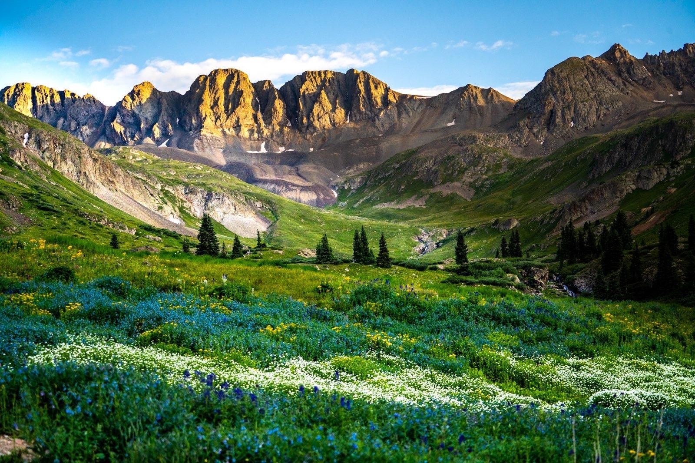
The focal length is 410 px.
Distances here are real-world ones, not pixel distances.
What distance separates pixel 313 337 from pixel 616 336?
1316 cm

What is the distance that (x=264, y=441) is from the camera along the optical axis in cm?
563

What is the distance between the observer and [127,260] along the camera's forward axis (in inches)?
918

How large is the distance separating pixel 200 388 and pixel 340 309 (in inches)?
474

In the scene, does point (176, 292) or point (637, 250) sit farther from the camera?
point (637, 250)

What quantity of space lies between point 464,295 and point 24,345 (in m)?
20.3

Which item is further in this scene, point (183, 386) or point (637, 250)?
point (637, 250)

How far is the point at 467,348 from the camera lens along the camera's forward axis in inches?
577

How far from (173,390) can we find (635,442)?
854 cm

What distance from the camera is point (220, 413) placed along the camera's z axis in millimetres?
6922

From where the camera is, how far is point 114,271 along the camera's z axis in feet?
66.7

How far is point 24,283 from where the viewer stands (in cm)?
1594

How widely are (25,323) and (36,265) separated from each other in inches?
403

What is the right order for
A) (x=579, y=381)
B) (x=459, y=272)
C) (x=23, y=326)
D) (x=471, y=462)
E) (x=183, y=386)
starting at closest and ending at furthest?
(x=471, y=462), (x=183, y=386), (x=23, y=326), (x=579, y=381), (x=459, y=272)

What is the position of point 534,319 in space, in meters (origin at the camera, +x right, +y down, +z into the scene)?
(8.99, 4.20, 19.56)

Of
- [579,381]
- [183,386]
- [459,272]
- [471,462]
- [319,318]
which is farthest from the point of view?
[459,272]

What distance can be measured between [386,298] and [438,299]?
9.70 ft

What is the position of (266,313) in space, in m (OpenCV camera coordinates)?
(-3.34, 3.41, 16.91)

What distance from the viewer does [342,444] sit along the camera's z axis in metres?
5.74

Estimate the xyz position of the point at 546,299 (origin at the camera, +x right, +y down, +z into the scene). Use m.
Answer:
(12.67, 4.33, 26.00)

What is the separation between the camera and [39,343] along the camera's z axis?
954 centimetres

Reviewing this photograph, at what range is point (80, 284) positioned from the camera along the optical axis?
1705cm

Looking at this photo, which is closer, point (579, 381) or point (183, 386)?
point (183, 386)
